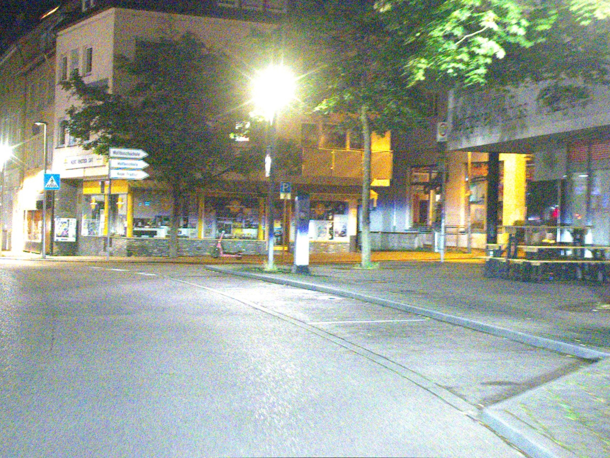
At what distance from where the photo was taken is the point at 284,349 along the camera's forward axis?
14679 millimetres

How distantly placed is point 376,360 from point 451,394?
98.6 inches

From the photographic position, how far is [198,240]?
53.5 metres

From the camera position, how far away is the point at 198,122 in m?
45.2

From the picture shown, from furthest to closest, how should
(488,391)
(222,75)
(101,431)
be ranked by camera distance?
(222,75), (488,391), (101,431)

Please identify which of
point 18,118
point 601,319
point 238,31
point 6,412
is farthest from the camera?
point 18,118

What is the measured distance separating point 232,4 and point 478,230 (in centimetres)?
1628

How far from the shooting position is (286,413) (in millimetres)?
9979

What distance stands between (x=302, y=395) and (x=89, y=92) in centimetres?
3736

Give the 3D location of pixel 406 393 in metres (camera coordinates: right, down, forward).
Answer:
(0.87, 1.39, 11.09)

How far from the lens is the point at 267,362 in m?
13.4

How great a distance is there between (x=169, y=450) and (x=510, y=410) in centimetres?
267

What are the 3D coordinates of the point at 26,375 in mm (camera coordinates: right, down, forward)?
(-2609, 1368, 12307)

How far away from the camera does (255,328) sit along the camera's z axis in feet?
56.9

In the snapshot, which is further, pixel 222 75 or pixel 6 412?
pixel 222 75

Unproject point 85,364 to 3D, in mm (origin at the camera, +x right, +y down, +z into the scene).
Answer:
(-2208, 1357, 13220)

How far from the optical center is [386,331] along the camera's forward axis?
55.2ft

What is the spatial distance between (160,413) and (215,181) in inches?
1556

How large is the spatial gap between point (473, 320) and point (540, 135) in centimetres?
1325

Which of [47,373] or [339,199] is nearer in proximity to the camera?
[47,373]

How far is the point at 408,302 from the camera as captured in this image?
20447 millimetres

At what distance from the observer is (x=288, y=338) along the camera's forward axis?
52.5 ft
